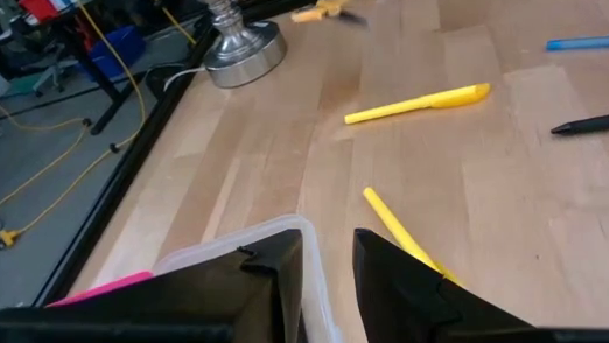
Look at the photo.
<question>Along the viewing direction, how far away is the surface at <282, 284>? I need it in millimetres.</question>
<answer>74 millimetres.</answer>
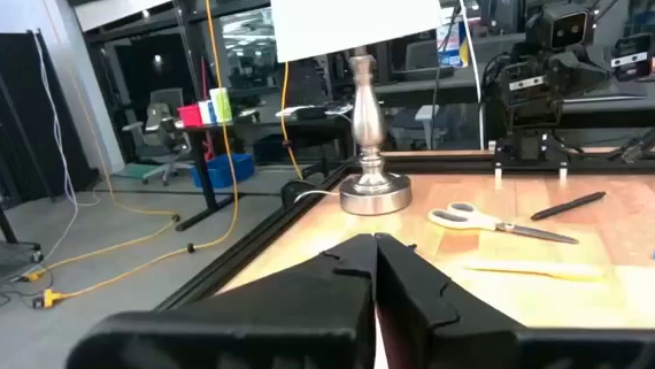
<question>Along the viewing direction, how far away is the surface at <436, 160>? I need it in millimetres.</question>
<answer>805 millimetres.</answer>
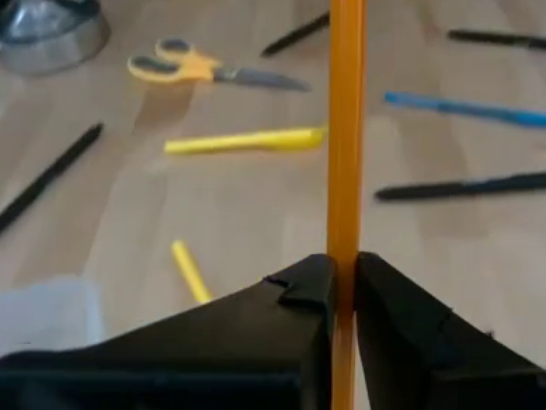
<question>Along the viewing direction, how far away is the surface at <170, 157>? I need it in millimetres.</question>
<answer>388 millimetres.</answer>
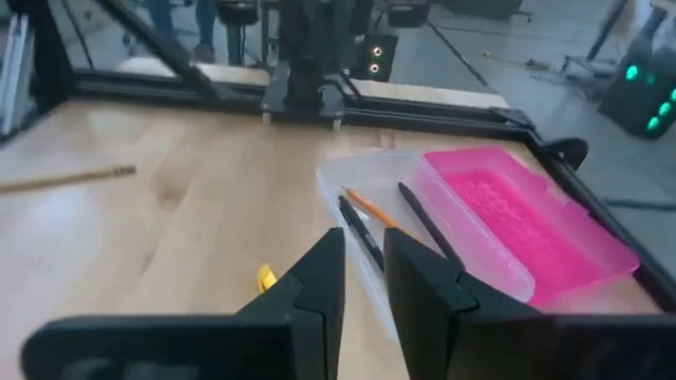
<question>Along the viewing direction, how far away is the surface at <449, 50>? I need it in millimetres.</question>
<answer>3884 millimetres.</answer>
